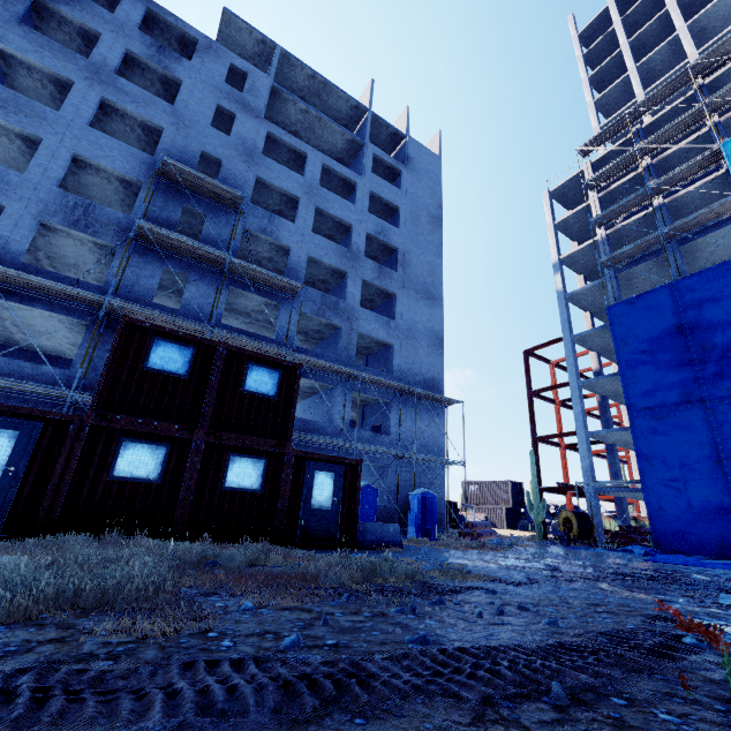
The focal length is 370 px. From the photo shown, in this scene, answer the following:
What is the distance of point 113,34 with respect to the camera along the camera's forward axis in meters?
20.0

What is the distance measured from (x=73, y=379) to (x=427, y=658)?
17.3m

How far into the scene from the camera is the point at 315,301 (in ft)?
73.3

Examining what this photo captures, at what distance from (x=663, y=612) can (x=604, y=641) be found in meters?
2.78

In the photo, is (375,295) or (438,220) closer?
(375,295)

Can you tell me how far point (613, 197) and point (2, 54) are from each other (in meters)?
41.1

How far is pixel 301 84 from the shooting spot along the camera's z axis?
29.4 metres

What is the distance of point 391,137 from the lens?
33.0 meters

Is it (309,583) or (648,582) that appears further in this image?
(648,582)

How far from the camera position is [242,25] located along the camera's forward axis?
2603cm

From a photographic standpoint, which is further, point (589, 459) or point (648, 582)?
point (589, 459)

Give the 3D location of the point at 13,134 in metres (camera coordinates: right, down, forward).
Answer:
(-16.37, -10.74, 17.16)

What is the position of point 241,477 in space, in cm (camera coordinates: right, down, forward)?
(-327, 296, 972)

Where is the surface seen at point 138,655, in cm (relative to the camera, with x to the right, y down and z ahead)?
(-155, 198, 251)

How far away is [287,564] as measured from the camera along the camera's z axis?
6938 millimetres

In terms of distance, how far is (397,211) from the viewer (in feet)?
99.7

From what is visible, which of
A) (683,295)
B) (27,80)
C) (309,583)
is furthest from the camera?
(683,295)

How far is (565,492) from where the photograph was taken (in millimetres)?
31135

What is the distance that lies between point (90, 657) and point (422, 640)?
2.45 m

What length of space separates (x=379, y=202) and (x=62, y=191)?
66.9ft

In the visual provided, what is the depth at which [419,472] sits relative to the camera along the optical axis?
905 inches

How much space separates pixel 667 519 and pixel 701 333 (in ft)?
35.5

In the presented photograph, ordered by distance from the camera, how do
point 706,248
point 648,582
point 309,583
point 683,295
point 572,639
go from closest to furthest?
point 572,639, point 309,583, point 648,582, point 683,295, point 706,248
